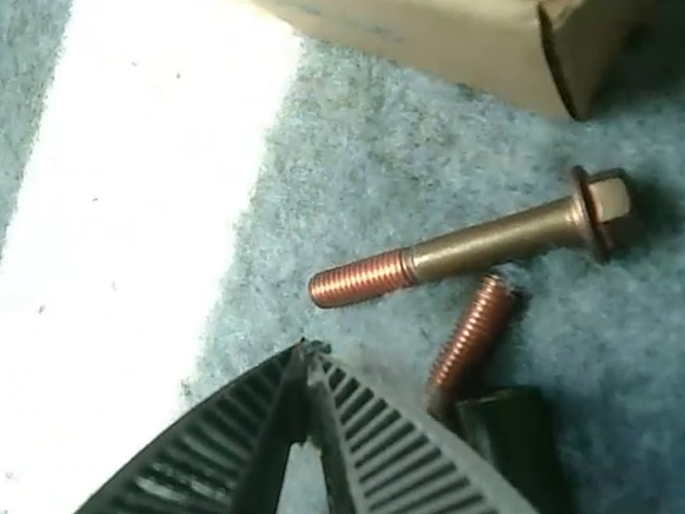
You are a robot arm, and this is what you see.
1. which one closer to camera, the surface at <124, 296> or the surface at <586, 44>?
surface at <586, 44>
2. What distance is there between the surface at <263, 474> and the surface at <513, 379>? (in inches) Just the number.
2.5
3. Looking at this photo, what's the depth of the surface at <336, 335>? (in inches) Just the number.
6.3
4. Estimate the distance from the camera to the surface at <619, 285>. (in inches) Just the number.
5.2
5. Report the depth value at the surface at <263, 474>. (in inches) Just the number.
4.0
